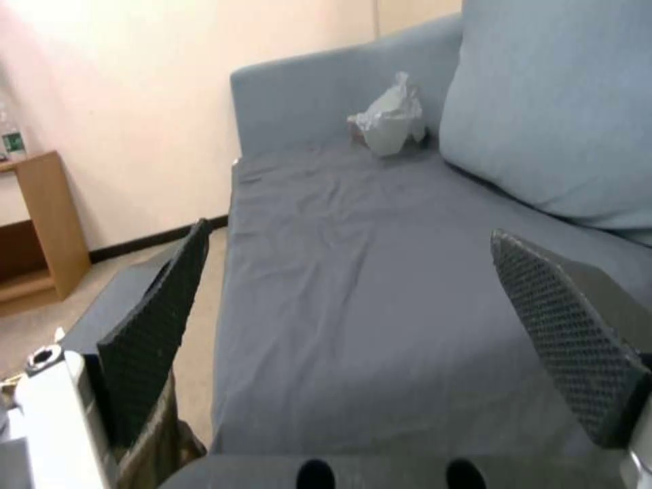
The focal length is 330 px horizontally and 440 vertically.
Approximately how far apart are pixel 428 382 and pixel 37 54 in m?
1.747

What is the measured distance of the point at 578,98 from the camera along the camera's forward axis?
0.483m

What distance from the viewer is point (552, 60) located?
20.75 inches

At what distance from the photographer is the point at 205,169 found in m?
1.595

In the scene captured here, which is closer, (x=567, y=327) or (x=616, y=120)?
(x=567, y=327)

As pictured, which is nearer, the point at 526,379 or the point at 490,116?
the point at 526,379

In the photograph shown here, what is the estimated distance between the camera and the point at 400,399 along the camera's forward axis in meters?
0.322

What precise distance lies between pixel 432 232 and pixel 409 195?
0.542ft

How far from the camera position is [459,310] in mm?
374

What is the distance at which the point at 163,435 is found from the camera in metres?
0.367

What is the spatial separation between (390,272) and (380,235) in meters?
0.110

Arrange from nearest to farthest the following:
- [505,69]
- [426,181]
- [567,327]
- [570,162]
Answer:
[567,327] < [570,162] < [505,69] < [426,181]

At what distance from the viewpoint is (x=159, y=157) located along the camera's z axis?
1.525 m

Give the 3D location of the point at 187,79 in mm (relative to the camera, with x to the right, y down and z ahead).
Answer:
(-628, -558, 1472)

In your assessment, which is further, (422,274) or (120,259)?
(120,259)

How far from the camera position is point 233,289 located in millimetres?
483

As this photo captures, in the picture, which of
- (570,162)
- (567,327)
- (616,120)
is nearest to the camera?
(567,327)

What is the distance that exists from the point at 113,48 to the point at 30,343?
3.008 ft

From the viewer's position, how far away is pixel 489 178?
0.657m

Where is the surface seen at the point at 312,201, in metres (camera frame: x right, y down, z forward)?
(-0.035, -0.074, 0.746)

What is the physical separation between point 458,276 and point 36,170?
1551mm

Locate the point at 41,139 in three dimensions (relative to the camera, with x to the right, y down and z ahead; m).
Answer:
(-1.219, -0.339, 1.388)

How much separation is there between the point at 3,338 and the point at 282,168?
1.048 m
